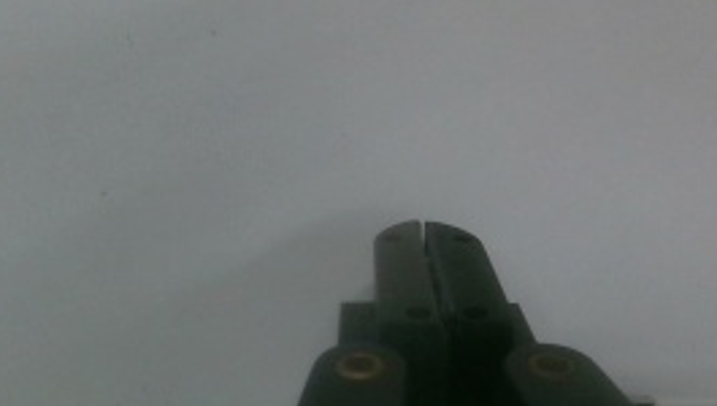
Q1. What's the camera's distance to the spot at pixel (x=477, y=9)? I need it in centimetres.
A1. I'd estimate 14.6 centimetres.

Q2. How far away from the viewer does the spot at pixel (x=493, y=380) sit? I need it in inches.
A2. It's 3.0 inches away.

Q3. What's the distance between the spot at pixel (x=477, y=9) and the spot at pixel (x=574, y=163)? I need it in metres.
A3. I get 0.046 metres.

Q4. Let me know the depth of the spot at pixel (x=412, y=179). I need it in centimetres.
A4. Approximately 12.7 centimetres.

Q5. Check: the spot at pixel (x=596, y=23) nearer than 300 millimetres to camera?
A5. Yep.

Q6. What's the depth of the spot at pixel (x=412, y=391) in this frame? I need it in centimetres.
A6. Depth: 7.6 centimetres.

